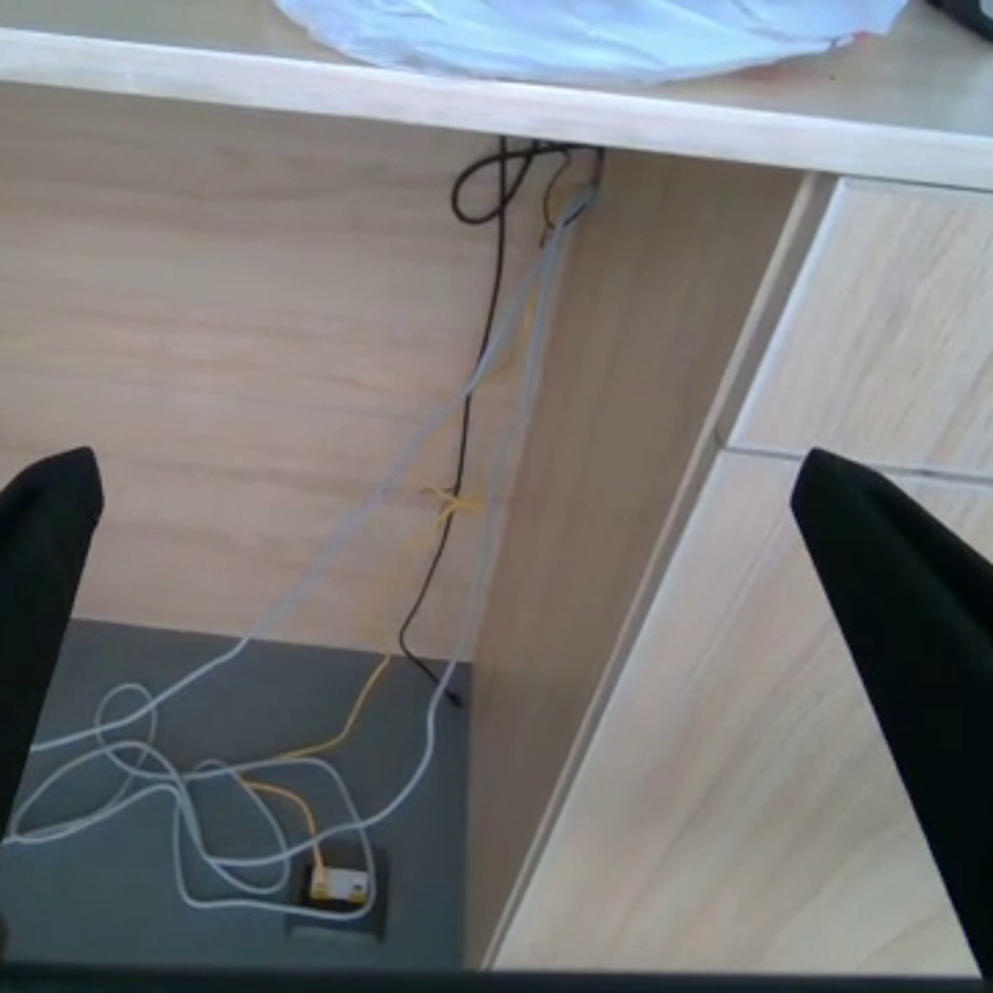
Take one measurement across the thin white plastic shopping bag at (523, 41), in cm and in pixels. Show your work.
True span: about 18.8 cm
Opposite edges: (318, 41), (848, 41)
Span in pixels = 848 - 318 = 530 px
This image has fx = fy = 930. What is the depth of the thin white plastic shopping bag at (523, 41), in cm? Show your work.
Depth = focal length * true span / span in pixels = 930 * 18.8 / 530 = 33.0 cm
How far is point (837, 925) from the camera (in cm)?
71.5
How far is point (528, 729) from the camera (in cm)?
77.1
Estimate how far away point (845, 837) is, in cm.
61.7
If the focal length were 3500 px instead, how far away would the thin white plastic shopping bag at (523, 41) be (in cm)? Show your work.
Depth = focal length * true span / span in pixels = 3500 * 18.8 / 530 = 124.2 cm
